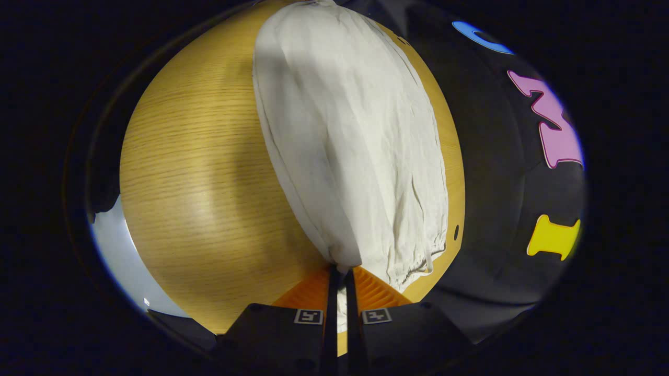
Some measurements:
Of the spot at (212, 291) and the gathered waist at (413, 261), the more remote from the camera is the gathered waist at (413, 261).
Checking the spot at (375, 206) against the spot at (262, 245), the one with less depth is the spot at (262, 245).
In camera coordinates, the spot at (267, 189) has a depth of 0.107 m.
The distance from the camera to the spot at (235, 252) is 0.091 m.
